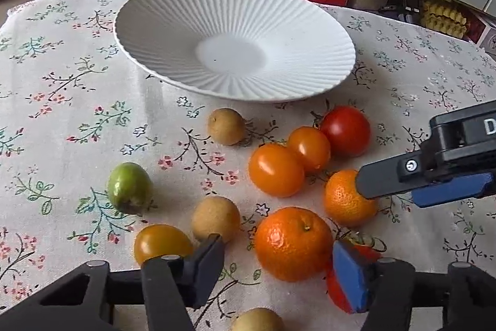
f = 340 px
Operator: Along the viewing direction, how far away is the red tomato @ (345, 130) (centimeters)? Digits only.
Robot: 23.8
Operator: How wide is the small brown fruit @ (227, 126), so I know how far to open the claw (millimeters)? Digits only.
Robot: 26
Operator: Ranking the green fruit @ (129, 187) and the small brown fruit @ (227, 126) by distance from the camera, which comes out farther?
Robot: small brown fruit
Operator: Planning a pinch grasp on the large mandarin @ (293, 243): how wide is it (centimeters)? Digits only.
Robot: 4.1
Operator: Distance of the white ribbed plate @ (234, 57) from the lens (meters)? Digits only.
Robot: 0.297
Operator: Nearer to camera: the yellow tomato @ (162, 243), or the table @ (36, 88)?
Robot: yellow tomato
